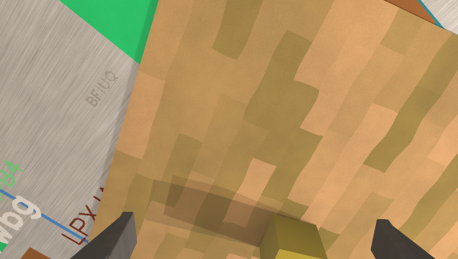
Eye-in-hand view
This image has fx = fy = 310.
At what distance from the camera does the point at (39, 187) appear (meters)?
0.234 m, roughly.
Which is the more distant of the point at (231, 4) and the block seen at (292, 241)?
The block seen at (292, 241) is farther.
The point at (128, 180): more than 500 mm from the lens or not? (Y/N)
N.
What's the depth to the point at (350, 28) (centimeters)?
Somewhere near 18.2 cm.
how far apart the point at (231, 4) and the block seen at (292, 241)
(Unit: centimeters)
It comes to 16.0 cm.
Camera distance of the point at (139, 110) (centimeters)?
20.5 cm or so.
